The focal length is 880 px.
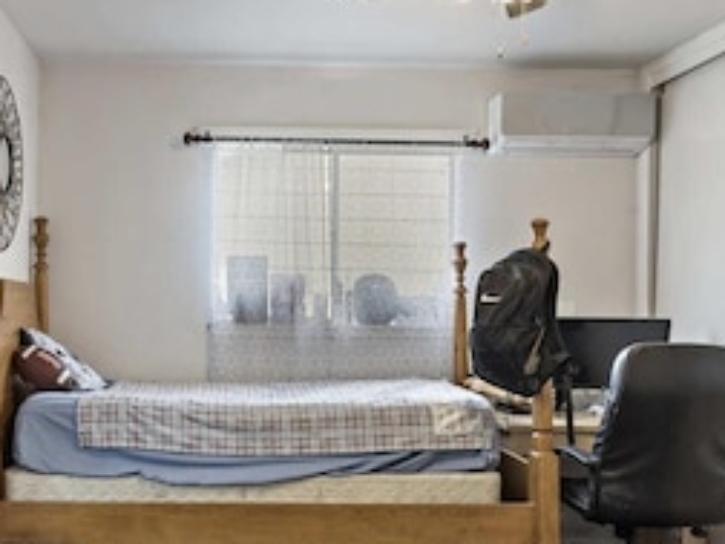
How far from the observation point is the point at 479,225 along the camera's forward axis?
15.1 ft

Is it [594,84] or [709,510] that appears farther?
[594,84]

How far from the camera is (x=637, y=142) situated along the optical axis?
4615mm

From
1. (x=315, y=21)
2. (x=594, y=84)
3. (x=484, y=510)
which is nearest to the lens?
(x=484, y=510)

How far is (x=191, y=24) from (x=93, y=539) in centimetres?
215

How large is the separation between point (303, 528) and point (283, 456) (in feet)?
0.86

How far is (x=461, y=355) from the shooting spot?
443cm

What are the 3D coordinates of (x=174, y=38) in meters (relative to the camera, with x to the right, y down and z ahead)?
(-0.86, -1.03, 3.93)

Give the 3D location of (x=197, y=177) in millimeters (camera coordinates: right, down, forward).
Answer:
(-845, -468, 4360)

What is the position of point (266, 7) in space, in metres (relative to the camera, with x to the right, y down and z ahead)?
(-0.40, -1.04, 3.55)

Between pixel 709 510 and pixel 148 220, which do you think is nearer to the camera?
pixel 709 510

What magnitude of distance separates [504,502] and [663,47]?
2.29m

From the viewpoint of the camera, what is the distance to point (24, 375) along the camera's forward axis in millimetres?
3161

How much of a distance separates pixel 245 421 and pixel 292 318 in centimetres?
133

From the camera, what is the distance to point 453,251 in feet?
14.9

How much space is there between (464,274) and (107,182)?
1.85 m

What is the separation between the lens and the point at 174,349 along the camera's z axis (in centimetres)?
429

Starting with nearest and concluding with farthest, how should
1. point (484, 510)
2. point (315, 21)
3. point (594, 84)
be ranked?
point (484, 510) < point (315, 21) < point (594, 84)

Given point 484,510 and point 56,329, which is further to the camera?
point 56,329

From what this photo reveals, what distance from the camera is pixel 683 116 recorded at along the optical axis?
14.6ft

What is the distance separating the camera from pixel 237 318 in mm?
4313

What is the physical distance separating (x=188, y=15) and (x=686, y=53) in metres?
2.25

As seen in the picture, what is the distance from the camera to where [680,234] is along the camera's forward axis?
443 centimetres
